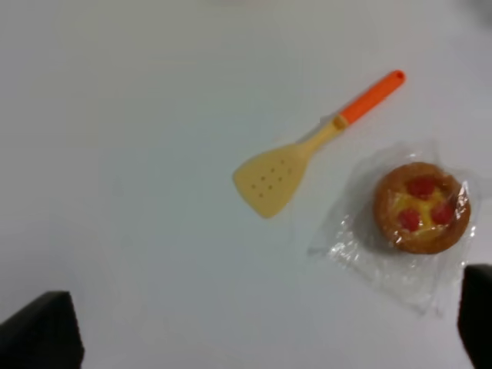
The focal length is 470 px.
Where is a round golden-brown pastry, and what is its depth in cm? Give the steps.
Position in the image: (423, 209)
Endpoints: (386, 174), (455, 243)
Span in the image = √((455 - 386)² + (243 - 174)²) = 98 px
Real span ≈ 7.4 cm
Distance = focal length × real span / span in the image = 470 × 7.4 / 98 = 35.5 cm
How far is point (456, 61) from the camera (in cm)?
44.3
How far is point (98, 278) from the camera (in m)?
0.391
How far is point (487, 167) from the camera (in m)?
0.415
